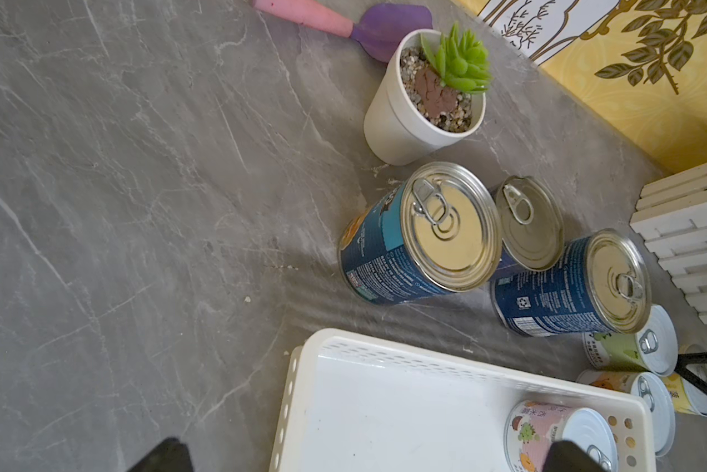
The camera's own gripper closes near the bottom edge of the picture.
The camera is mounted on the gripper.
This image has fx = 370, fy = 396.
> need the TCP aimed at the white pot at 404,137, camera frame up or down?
Up.
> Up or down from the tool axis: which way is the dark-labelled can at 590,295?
Down.
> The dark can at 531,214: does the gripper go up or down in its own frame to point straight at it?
Down.
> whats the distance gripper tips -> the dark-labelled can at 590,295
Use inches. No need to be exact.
Approx. 11 inches.
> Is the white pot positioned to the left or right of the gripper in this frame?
Right.
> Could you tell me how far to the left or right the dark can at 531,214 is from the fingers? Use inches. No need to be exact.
Right: 5 inches.
